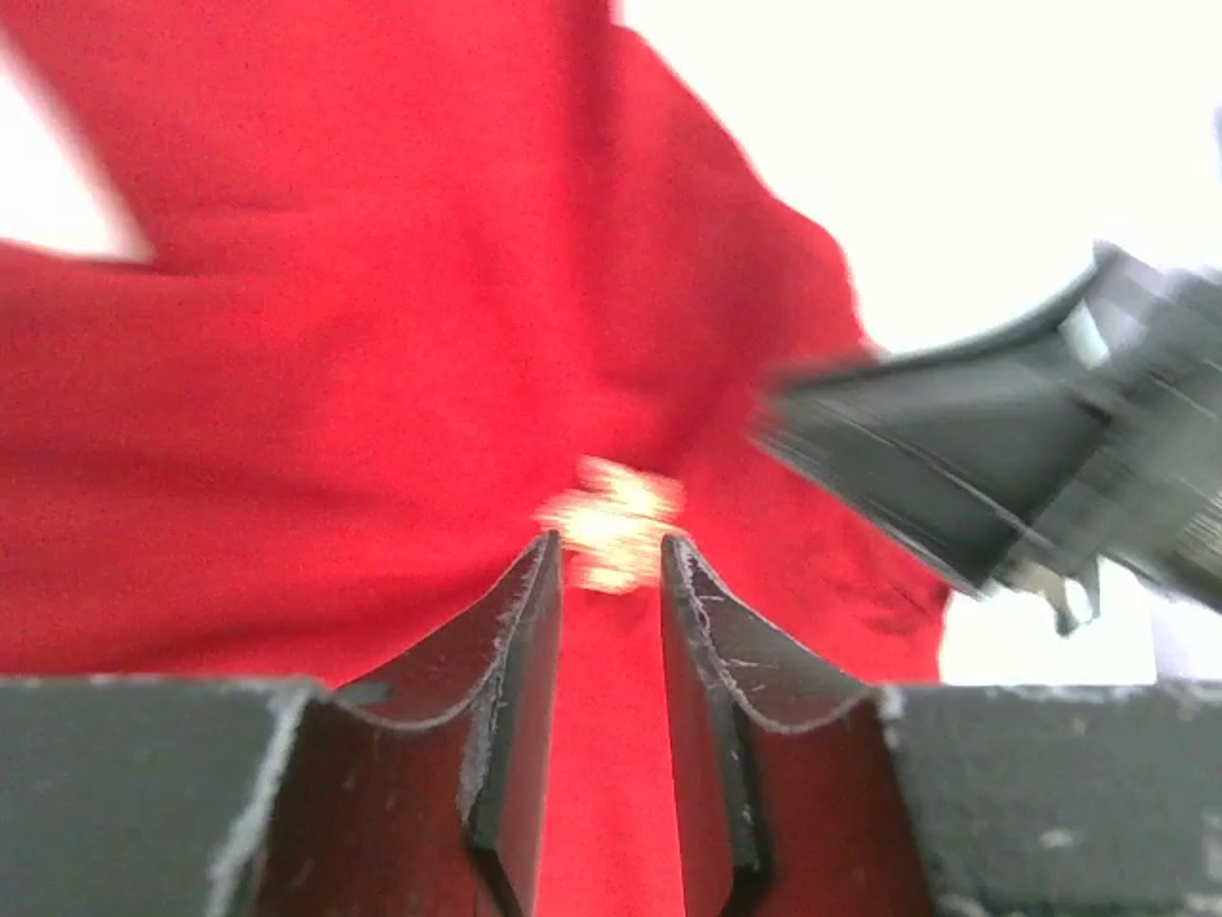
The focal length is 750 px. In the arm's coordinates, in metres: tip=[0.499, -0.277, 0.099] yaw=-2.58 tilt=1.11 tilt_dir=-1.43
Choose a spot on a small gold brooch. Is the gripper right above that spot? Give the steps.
Small gold brooch: pixel (613, 524)
Going straight down, the gripper lands at: (429, 545)
Error right in the image ≈ 0.065 m
Error up in the image ≈ 0.005 m
Image right, in the arm's axes = (cos(yaw), sin(yaw)) = (cos(-2.58), sin(-2.58)) = (-0.846, -0.533)
Image up, in the arm's axes = (-sin(yaw), cos(yaw)) = (0.533, -0.846)
Move = error right × image right + error up × image up = 0.065 × (-0.846, -0.533) + 0.005 × (0.533, -0.846) = (-0.052, -0.039) m
New position = tip + move = (0.499, -0.277) + (-0.052, -0.039) = (0.447, -0.316) m
Length of the move = √((-0.052)² + (-0.039)²) = 0.065 m
Lined up (within 0.02 m)? 0.065 ≥ 0.02, so no
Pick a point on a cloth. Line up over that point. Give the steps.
Cloth: pixel (464, 256)
Going straight down, the gripper lands at: (429, 545)
Error right in the image ≈ 0.007 m
Error up in the image ≈ 0.085 m
Image right, in the arm's axes = (cos(yaw), sin(yaw)) = (cos(-2.58), sin(-2.58)) = (-0.846, -0.533)
Image up, in the arm's axes = (-sin(yaw), cos(yaw)) = (0.533, -0.846)
Move = error right × image right + error up × image up = 0.007 × (-0.846, -0.533) + 0.085 × (0.533, -0.846) = (0.039, -0.076) m
New position = tip + move = (0.499, -0.277) + (0.039, -0.076) = (0.538, -0.353) m
Length of the move = √(0.039² + (-0.076)²) = 0.085 m
Lined up already (within 0.02 m)? 0.085 ≥ 0.02, so no
